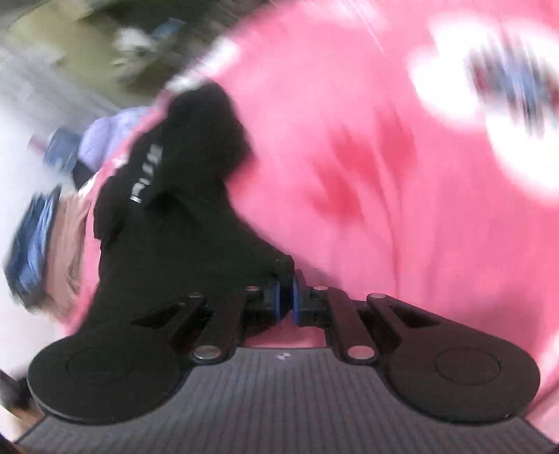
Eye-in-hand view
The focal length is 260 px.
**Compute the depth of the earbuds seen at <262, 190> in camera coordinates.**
not in frame

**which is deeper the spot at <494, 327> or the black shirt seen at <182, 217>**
the black shirt seen at <182, 217>

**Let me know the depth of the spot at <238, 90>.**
39.4 cm

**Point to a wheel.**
not found

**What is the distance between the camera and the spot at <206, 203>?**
30.5 cm

